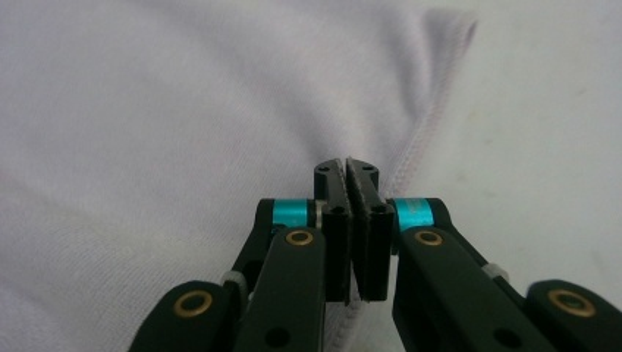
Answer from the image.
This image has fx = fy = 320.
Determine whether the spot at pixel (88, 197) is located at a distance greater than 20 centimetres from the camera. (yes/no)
No.
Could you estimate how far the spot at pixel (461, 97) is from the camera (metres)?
0.140 metres.
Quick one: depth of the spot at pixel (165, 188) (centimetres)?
12.1 centimetres.
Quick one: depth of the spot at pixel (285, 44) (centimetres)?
15.4 centimetres.
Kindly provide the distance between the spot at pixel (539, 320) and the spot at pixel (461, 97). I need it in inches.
4.3 inches.
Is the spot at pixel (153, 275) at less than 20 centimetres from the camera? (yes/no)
Yes.
